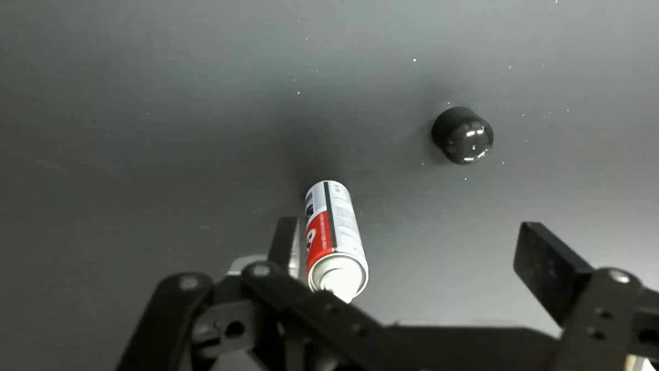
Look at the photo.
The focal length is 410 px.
distance from the black cap near (464, 137) to the surface at (537, 313) (cm)? Number only. 33.7
From the camera's point of view, is the spray can near (336, 225) more than 50 centimeters away? Return a boolean. false
Find the distance between the black cap near (464, 137) and the camera. [cm] Number only. 40.0
